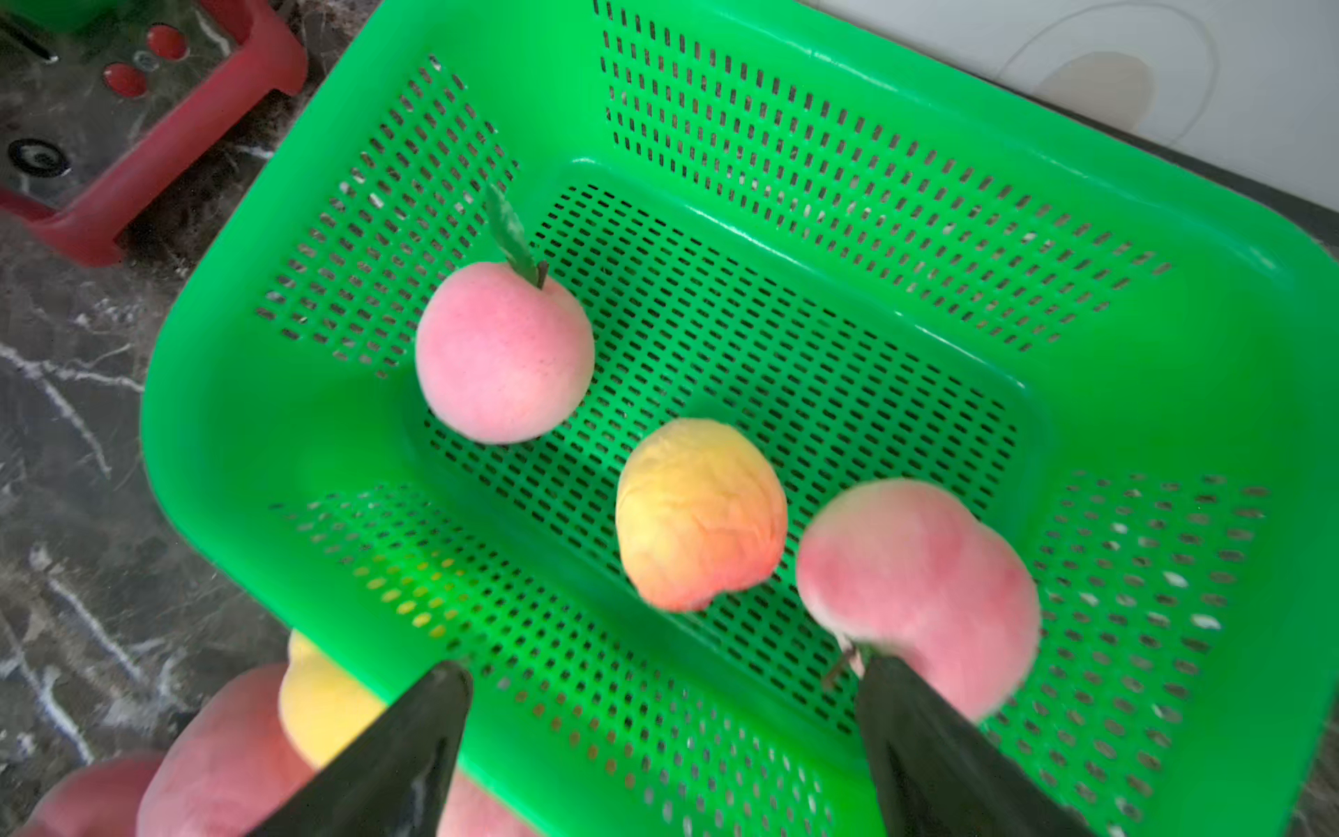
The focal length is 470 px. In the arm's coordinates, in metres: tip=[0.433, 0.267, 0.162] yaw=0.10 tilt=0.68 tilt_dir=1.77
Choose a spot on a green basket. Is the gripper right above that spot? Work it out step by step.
Green basket: at (238, 405)
Where the gripper would land: (686, 607)
Error right in the image ≈ -0.177 m
Error up in the image ≈ 0.069 m
Image right, in the arm's axes = (cos(yaw), sin(yaw)) = (cos(0.10), sin(0.10)) = (0.995, 0.100)
Image up, in the arm's axes = (-sin(yaw), cos(yaw)) = (-0.100, 0.995)
Move = error right × image right + error up × image up = -0.177 × (0.995, 0.100) + 0.069 × (-0.100, 0.995) = (-0.183, 0.051) m
New position = tip + move = (0.433, 0.267) + (-0.183, 0.051) = (0.250, 0.318) m
Length of the move = √((-0.183)² + 0.051²) = 0.190 m
Lined up (within 0.02 m)? 0.190 ≥ 0.02, so no
